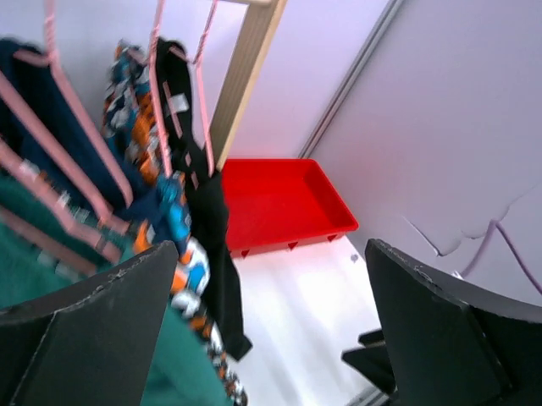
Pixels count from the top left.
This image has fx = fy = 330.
Determine the additional camera distance of the point at (127, 227) over the point at (465, 376). In cm, please. Number only.
21
depth of the point at (521, 58)
In cm, please. Number only.
68
What distance is the point at (276, 273) from the camera at? In cm, please. Number only.
83
Is the point at (523, 275) in excess of 170 cm from the lens?
No
Let me know whether the point at (499, 202) is farther from the camera than 40 cm.
Yes
Estimate depth: the point at (511, 98). In cm, please. Number only.
71
Let me check the distance from the point at (499, 202) to the point at (511, 98). In cm, please. Number only.
23
